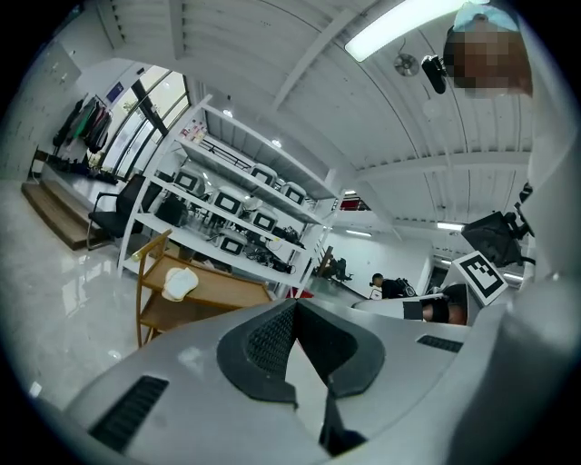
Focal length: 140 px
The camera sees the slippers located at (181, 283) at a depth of 43 centimeters.
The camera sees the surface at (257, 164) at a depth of 140 centimeters.
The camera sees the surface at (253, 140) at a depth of 131 centimeters.
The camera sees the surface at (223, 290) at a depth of 63 centimeters.
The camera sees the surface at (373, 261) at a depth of 449 centimeters.
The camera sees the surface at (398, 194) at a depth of 248 centimeters.
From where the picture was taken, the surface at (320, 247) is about 170 centimeters away.
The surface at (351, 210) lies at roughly 492 centimeters from the camera.
